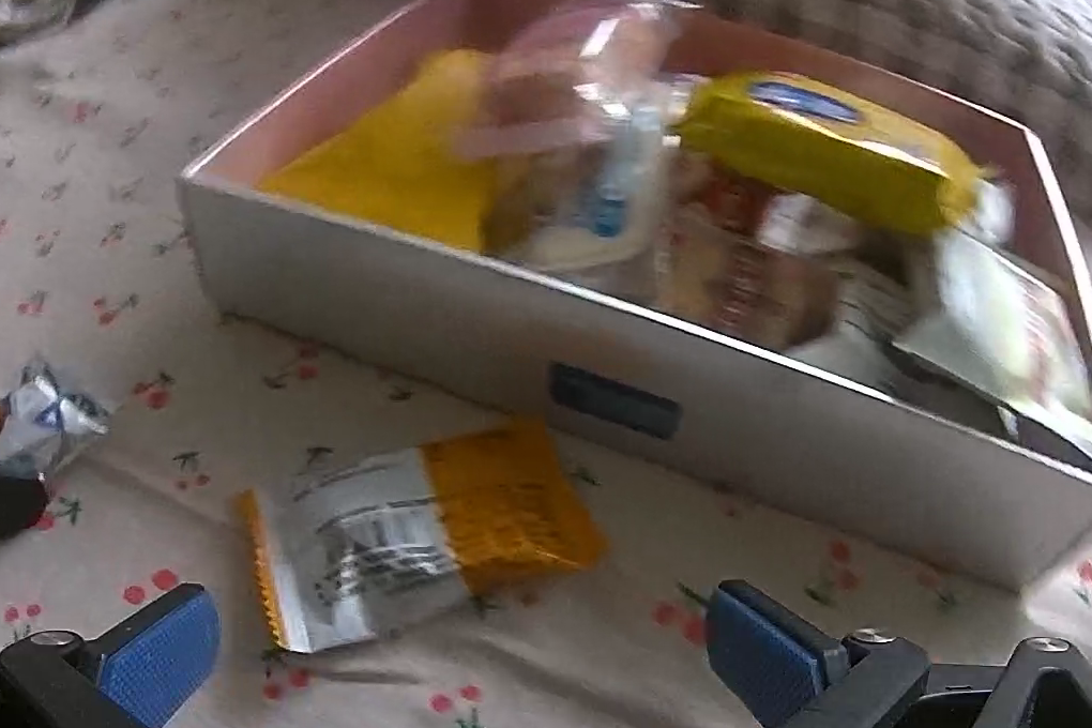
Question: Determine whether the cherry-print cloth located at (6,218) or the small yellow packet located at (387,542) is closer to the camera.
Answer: the small yellow packet

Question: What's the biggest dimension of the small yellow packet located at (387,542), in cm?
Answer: 7.3 cm

